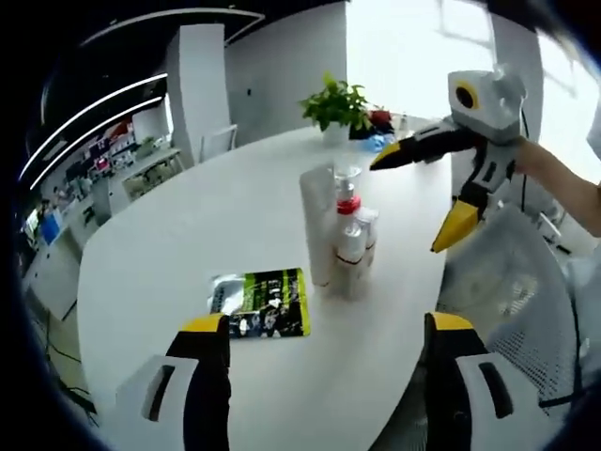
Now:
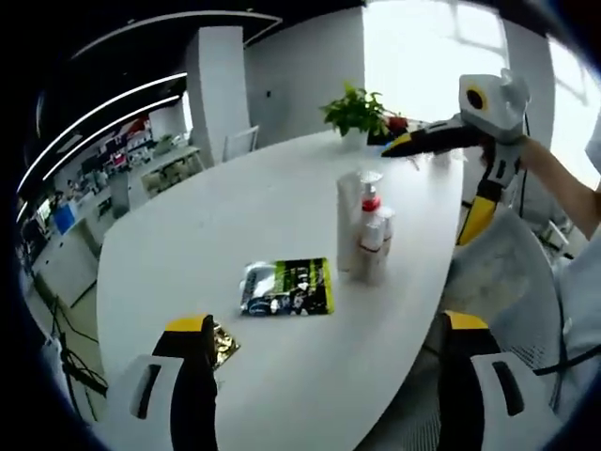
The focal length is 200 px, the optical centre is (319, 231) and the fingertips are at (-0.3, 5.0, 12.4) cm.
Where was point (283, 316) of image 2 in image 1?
[253, 338]
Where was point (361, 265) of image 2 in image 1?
[340, 278]
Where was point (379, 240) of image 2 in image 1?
[360, 249]
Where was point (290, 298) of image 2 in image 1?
[260, 317]
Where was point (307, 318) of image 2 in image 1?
[280, 341]
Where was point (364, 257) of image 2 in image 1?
[343, 270]
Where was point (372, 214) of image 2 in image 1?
[350, 218]
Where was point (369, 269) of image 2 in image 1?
[349, 283]
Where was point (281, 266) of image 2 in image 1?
[251, 279]
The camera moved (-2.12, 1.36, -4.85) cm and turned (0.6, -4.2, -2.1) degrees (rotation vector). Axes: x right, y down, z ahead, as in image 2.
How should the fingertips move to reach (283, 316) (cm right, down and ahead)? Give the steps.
Match in image 1: (253, 338)
Lens distortion: too large to triangulate
Depth by eye ~ 28.2 cm
Right of the camera ~ -5.6 cm
Down from the camera ~ 13.0 cm
Offset = (right, down, depth) - fingertips = (-5.6, 13.0, 28.2) - (-0.3, 5.0, 12.4) = (-5.3, 8.0, 15.8) cm
Between the fingers? no
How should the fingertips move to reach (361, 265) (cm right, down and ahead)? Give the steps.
Match in image 1: (340, 278)
Lens distortion: small
Without the rotation = (340, 278) rotated by (-0.6, 4.2, 2.1) degrees = (353, 282)
Disparity in y = 282 - 265 = 17 px
Pixels from centre = 282 - 231 = 51 px
Depth = (focal length * move down - pixels from centre * move ahead) / disparity = (200 * 1.36 - 51 * (-4.85)) / 17 = (272 - (-247.35)) / 17 = 519.35 / 17 = 30.6 cm
Right of the camera = (x - centre x) * depth / focal length = (361 - 319) * 30.6 / 200 = 6.4 cm
Down from the camera = (y - centre y) * depth / focal length = (265 - 231) * 30.6 / 200 = 5.2 cm
Offset = (right, down, depth) - fingertips = (6.4, 5.2, 30.6) - (-0.3, 5.0, 12.4) = (6.7, 0.2, 18.2) cm
Between the fingers? no
